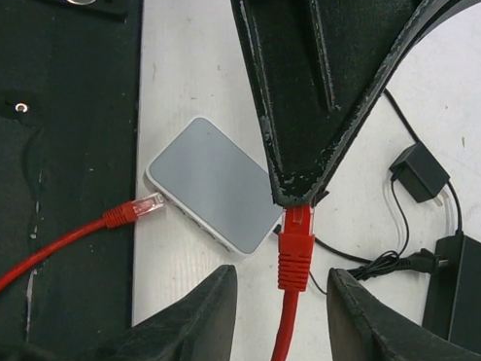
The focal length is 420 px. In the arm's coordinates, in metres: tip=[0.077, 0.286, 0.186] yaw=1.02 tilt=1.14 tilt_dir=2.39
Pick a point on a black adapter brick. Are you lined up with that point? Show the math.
Black adapter brick: pixel (417, 168)
Going straight down, the gripper lands at: (275, 277)
Error right in the image ≈ 0.210 m
Error up in the image ≈ 0.129 m
Image right, in the arm's axes = (cos(yaw), sin(yaw)) = (cos(1.02), sin(1.02)) = (0.523, 0.852)
Image up, in the arm's axes = (-sin(yaw), cos(yaw)) = (-0.852, 0.523)
Move = error right * image right + error up * image up = 0.210 * (0.523, 0.852) + 0.129 * (-0.852, 0.523) = (0.000, 0.246) m
New position = tip + move = (0.077, 0.286) + (0.000, 0.246) = (0.077, 0.532) m
Distance to move = sqrt(0.000^2 + 0.246^2) = 0.246 m
Lined up (within 0.02 m)? 0.246 >= 0.02, so no
